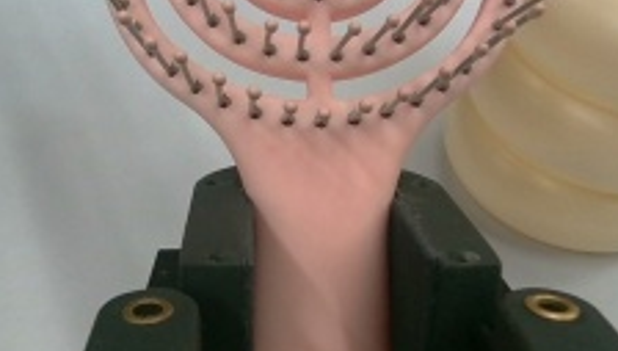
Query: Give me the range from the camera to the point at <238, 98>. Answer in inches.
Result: 3.7
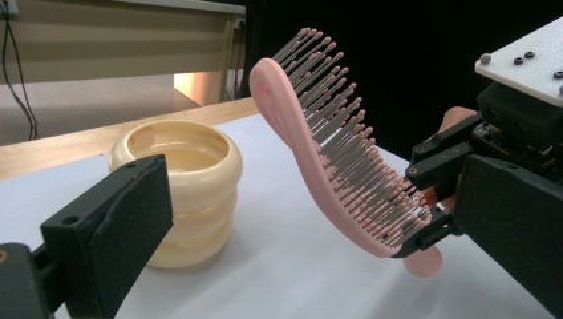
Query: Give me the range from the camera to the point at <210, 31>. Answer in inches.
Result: 65.0
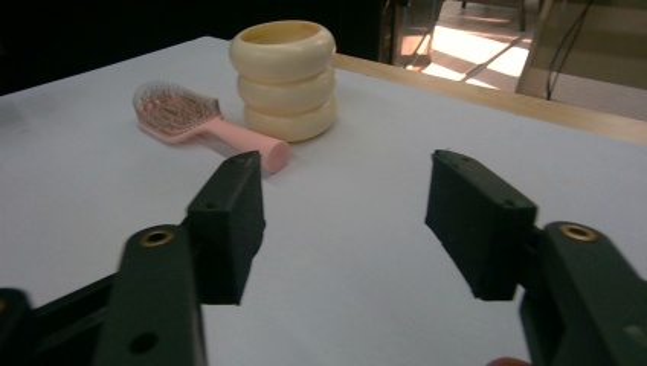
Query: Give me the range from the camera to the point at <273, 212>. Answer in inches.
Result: 10.6
